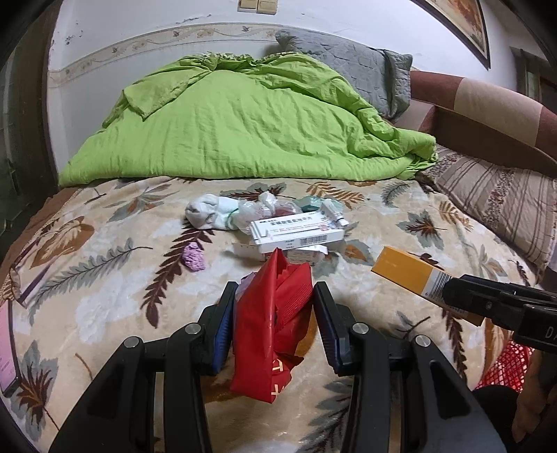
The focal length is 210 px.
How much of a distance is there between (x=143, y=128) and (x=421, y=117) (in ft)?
3.59

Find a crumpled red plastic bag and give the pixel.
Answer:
(271,327)

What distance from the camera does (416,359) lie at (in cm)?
5.4

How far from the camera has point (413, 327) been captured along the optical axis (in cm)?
19.0

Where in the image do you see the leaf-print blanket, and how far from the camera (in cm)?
(104, 278), 21.1 cm

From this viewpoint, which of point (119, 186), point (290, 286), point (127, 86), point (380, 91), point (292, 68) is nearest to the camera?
point (290, 286)

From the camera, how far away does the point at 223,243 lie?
0.30 metres

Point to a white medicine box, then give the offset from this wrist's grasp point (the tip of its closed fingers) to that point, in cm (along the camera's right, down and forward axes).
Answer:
(296,233), offset (2.3, -3.3, 12.5)

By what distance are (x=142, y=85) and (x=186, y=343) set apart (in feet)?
2.54

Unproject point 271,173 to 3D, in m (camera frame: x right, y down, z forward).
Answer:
(-0.016, -0.145, 0.515)

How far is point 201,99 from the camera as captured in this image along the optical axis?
0.50 m

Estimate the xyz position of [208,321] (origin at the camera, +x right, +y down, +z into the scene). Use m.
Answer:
(-0.029, 0.038, 0.082)

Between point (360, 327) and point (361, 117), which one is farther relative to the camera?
point (361, 117)

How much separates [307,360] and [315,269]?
12.8cm

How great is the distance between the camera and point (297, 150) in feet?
1.86

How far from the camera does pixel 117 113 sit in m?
0.49

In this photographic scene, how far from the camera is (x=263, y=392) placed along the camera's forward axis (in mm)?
67

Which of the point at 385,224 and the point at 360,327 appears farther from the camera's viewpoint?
the point at 385,224

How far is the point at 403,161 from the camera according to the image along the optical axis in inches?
23.82

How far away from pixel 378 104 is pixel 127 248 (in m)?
1.05
